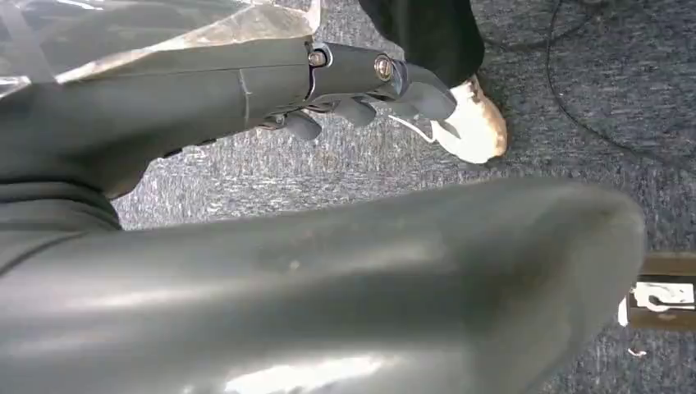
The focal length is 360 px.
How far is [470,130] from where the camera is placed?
0.585 metres

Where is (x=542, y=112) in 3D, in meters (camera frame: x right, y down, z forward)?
(0.337, -0.151, 0.614)

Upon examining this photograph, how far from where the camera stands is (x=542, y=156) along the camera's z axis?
61.3 cm

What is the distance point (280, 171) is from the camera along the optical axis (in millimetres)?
786

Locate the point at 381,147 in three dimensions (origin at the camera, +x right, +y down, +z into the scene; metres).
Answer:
(0.067, -0.104, 0.710)

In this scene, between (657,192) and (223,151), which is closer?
(657,192)

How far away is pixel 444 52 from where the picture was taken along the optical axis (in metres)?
0.479

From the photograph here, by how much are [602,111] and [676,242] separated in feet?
0.769

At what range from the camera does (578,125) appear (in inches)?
23.47

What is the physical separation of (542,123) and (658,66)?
0.604ft

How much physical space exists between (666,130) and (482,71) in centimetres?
30.1

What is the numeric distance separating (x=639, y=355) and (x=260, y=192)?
29.59 inches

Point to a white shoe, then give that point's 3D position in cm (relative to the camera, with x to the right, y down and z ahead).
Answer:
(471, 126), at (20.3, -11.9, 58.3)

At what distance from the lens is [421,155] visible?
0.683 m

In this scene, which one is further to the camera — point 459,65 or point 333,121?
point 333,121

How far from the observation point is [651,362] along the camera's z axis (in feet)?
1.834

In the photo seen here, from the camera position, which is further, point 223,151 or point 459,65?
point 223,151

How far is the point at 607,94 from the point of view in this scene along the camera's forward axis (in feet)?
1.911
